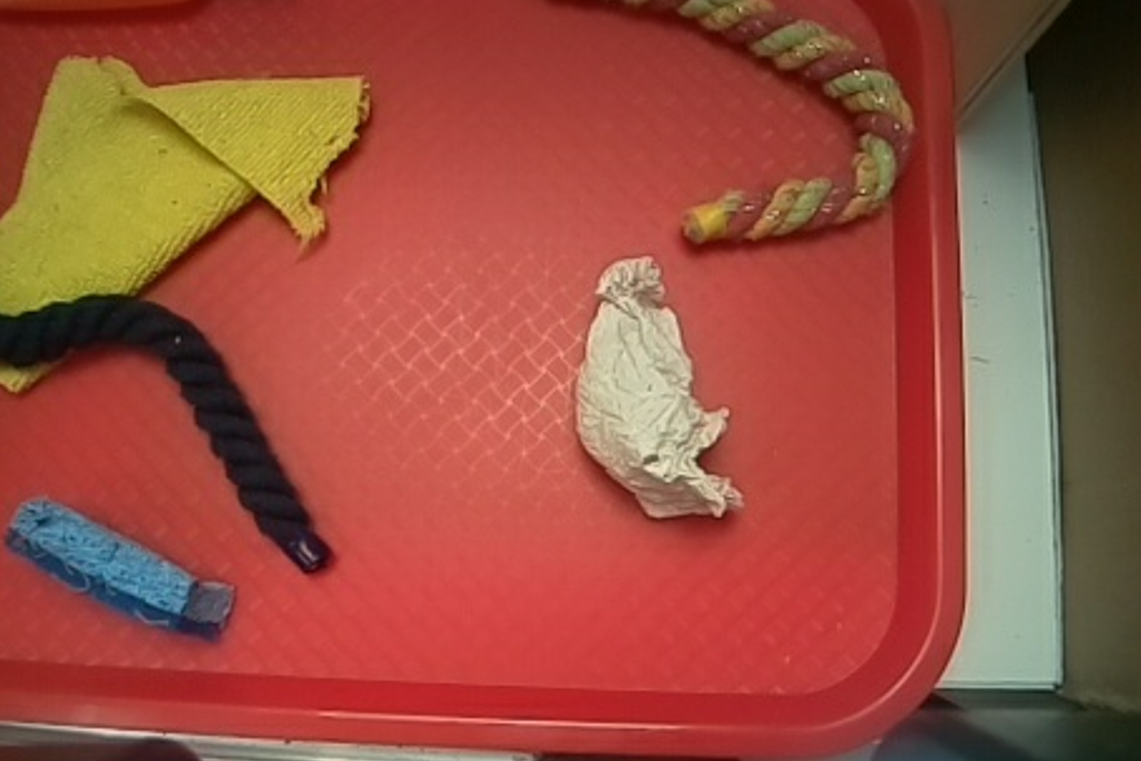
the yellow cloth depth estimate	0.283 metres
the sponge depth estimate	0.256 metres
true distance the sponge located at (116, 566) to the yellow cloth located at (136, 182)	0.135 metres
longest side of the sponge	0.075 metres
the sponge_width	0.021 metres
